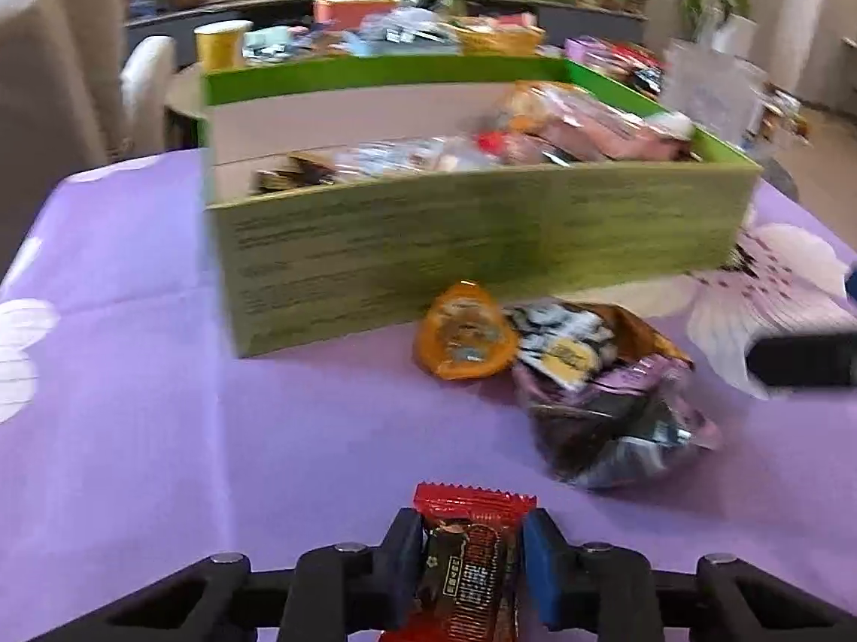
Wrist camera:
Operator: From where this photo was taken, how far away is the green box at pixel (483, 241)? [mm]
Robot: 228 mm
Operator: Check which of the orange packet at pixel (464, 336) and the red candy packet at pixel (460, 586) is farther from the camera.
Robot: the orange packet
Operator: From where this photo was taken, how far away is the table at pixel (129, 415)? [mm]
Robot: 185 mm
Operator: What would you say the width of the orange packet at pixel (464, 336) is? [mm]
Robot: 40 mm
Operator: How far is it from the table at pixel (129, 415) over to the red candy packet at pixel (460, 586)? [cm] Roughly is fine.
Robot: 14 cm
